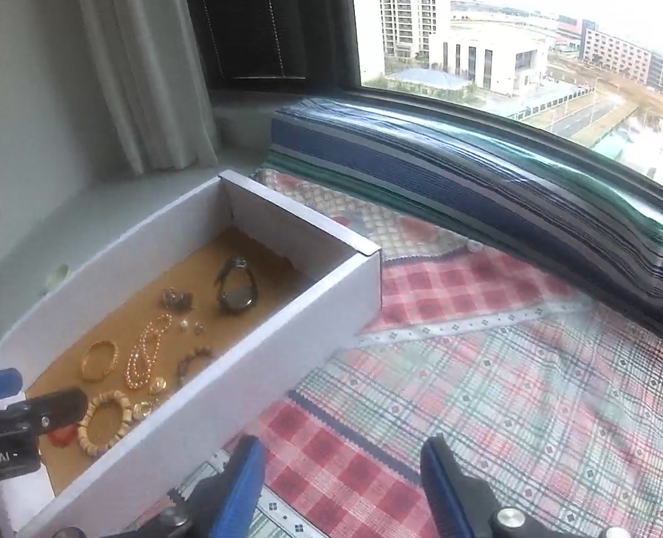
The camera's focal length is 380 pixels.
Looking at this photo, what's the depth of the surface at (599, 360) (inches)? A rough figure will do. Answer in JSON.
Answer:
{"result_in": 14}
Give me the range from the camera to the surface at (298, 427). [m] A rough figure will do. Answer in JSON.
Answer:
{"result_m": 0.35}
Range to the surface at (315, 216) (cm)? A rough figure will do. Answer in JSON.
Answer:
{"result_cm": 43}
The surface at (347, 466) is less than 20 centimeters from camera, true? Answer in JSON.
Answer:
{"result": false}
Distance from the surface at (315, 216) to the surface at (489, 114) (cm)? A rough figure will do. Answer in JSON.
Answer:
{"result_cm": 37}
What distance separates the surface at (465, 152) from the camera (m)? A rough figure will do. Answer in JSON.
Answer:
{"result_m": 0.49}
